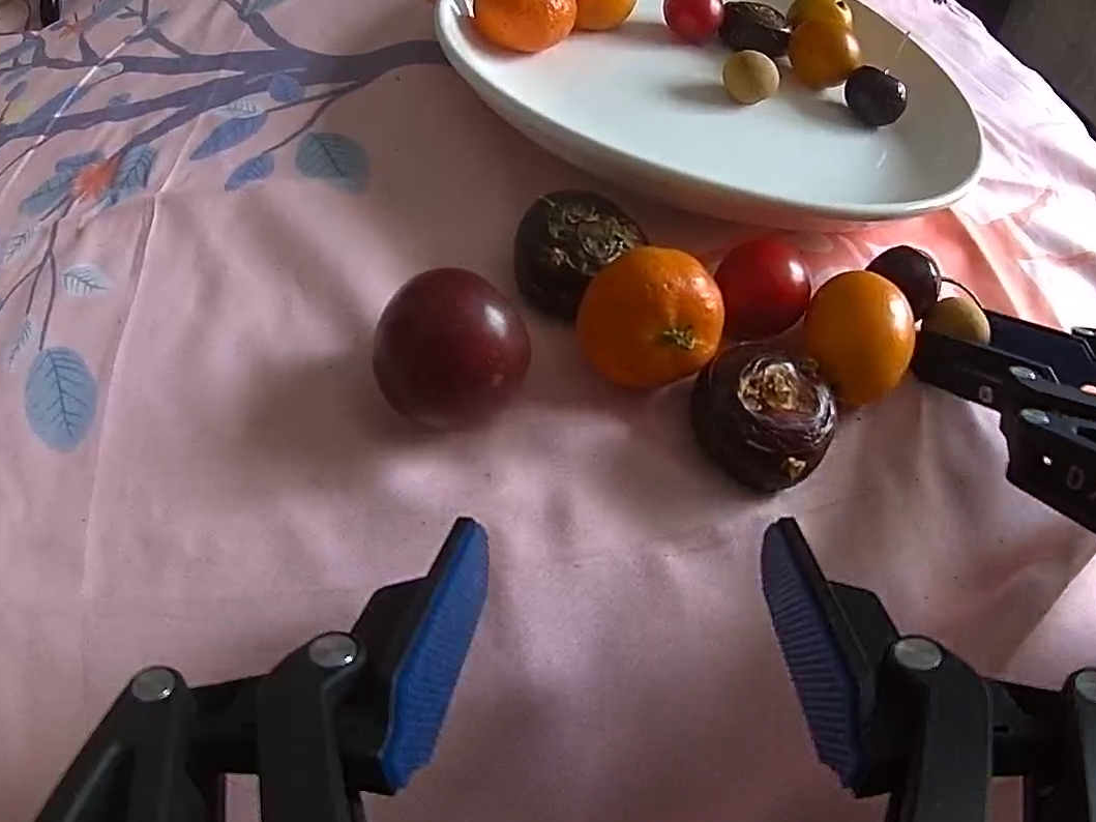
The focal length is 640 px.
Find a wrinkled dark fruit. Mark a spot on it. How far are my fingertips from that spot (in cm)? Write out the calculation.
Where the fingertips would meet: pixel (620, 533), depth ≈ 13.1 cm
Wrinkled dark fruit: pixel (763, 414), depth ≈ 15.9 cm
Ahead = object depth − fingertip depth = 15.9 − 13.1 = 2.8 cm
Right of the fingertips ≈ 3.6 cm
Down from the fingertips ≈ -2.3 cm
Total distance = √(ahead² + right² + down²) = √(2.8² + 3.6² + (-2.3)²) = 5.1 cm
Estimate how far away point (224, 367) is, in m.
0.156
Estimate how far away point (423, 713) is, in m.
0.077
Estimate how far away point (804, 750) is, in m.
0.125
